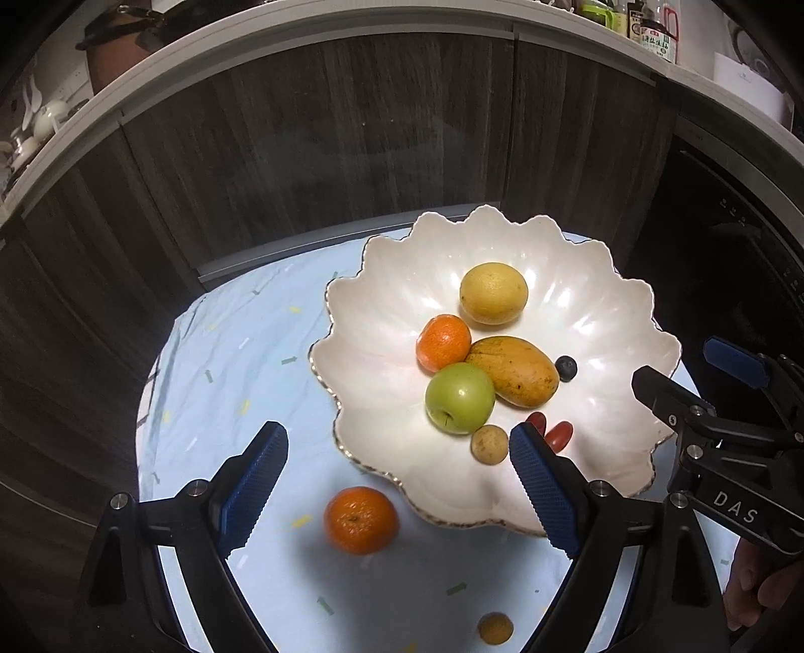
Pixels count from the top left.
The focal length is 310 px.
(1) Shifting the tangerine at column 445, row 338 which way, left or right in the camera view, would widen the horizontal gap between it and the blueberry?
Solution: Left.
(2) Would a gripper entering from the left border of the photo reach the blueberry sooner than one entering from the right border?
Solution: No.
